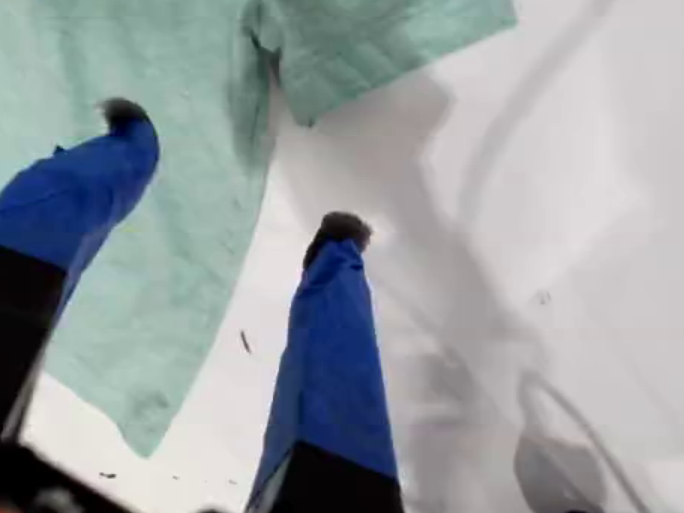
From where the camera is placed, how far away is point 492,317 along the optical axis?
29.1cm

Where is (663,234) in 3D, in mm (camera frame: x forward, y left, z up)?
(266, -112, 7)

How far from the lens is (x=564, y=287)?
0.279 m

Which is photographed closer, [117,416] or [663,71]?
[663,71]

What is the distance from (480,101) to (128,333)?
0.200m

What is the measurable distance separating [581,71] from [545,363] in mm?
110

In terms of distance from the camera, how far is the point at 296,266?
310 mm

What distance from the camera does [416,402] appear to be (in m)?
0.314

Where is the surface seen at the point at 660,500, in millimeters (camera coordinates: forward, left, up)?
(296, -125, -96)

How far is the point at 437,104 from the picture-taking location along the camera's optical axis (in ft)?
0.890

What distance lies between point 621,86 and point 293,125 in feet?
0.388

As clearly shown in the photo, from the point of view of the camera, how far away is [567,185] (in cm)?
26.8

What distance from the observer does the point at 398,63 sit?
0.268m

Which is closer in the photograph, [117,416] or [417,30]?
[417,30]

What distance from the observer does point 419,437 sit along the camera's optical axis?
1.044 ft

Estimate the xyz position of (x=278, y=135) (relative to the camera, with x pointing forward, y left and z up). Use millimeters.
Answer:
(295, 26, 48)

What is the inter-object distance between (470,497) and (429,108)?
16.7 cm

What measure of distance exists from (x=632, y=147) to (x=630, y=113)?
0.038 ft

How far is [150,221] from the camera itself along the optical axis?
12.87 inches

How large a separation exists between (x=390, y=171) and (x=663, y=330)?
0.379 feet
